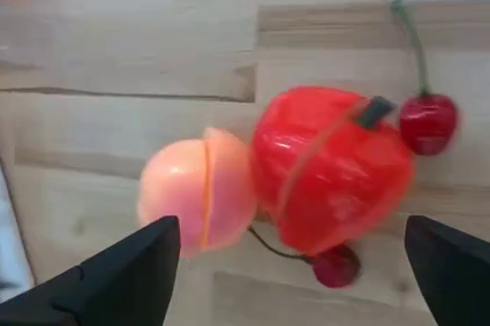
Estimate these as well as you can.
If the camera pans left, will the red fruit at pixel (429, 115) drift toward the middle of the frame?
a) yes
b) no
b
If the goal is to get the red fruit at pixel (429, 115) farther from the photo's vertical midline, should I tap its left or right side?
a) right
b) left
b
